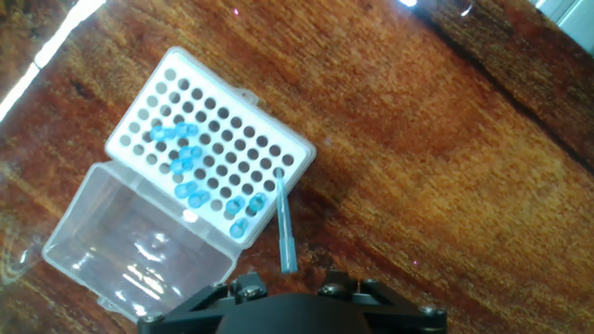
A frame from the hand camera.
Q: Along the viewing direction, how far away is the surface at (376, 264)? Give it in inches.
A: It's roughly 13.2 in from the lens.
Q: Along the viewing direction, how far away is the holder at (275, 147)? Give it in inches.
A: It's roughly 10.8 in from the lens.
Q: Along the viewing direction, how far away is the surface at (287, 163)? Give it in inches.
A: It's roughly 10.9 in from the lens.
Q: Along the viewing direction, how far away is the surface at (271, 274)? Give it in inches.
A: It's roughly 13.3 in from the lens.
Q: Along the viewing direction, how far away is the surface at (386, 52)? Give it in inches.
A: It's roughly 12.6 in from the lens.
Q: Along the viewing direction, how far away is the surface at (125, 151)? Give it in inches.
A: It's roughly 10.9 in from the lens.
